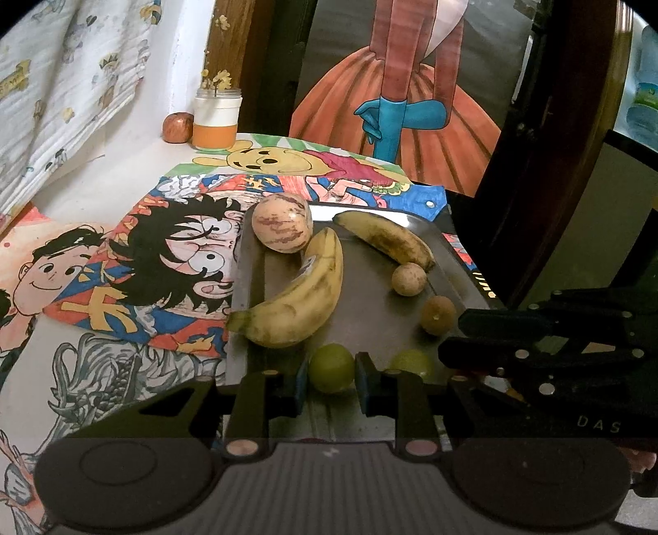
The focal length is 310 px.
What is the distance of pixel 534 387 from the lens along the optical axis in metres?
0.108

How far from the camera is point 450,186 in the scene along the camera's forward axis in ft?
2.861

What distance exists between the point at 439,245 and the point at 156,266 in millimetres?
273

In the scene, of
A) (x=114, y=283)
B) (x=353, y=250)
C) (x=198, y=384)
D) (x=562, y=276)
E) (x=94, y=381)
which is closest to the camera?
(x=198, y=384)

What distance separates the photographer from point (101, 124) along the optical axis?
0.894 ft

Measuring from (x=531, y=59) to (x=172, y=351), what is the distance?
1.091 metres

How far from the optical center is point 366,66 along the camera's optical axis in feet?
2.115

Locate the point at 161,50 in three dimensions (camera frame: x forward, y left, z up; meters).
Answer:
(0.368, 0.309, 0.425)

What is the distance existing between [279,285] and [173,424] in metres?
0.168

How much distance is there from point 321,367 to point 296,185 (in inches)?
10.60

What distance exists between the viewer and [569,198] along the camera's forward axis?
0.608 metres

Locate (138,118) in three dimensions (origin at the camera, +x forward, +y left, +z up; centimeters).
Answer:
(39.2, 33.4, 28.6)

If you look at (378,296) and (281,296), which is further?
(378,296)

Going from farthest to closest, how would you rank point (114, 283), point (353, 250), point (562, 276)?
1. point (562, 276)
2. point (353, 250)
3. point (114, 283)

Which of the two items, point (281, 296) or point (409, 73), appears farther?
point (409, 73)

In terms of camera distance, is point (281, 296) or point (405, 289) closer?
point (281, 296)

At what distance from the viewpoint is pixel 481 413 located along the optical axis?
72 mm

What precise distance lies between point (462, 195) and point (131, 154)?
2.971 feet

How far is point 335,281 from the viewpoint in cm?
20.1

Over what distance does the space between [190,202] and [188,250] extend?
98 mm

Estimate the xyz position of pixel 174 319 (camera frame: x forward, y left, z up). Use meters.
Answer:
(0.180, 0.102, -0.024)

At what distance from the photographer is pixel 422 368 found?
152 millimetres

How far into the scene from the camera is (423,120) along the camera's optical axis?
740 mm
